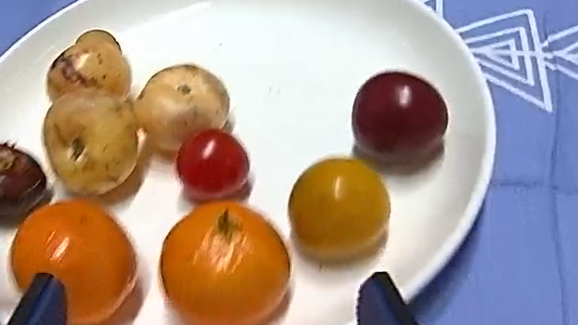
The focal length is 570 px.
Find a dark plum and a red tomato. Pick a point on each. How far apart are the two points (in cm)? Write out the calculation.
Dark plum: pixel (398, 118), depth ≈ 22.0 cm
Red tomato: pixel (212, 164), depth ≈ 23.1 cm
Gap across the image ≈ 7.7 cm
Depth gap = 23.1 - 22.0 = 1.1 cm
Straight-line distance = sqrt(gap across the image^2 + depth gap^2) = sqrt(7.7^2 + 1.1^2) = 7.8 cm
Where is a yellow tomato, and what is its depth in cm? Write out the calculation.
Pixel: (338, 206)
Opposite edges: (335, 156), (345, 266)
Size in pixels = sqrt((345 - 335)^2 + (266 - 156)^2) = 110 px
Actual size ≈ 4.1 cm
Distance from the camera = focal length * actual size / size in pixels = 570 * 4.1 / 110 = 21.2 cm
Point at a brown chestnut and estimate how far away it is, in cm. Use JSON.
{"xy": [11, 181], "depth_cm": 24.3}
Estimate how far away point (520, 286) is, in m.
0.195
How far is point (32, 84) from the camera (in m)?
0.314
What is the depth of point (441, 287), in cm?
20.3
